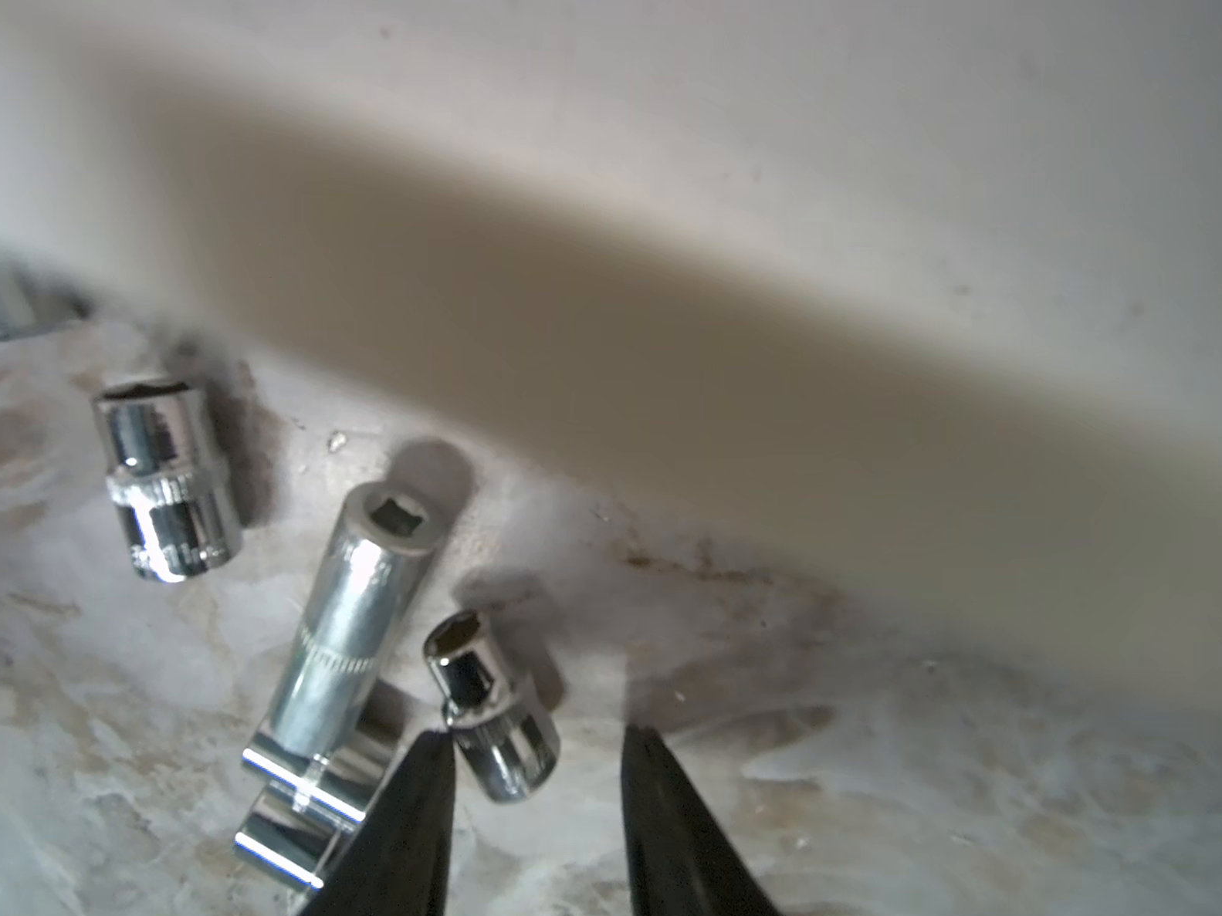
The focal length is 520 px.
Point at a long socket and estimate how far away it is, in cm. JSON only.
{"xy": [389, 535], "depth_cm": 7.9}
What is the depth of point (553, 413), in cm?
8.3
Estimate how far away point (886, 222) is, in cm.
6.3
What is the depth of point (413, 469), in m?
0.091
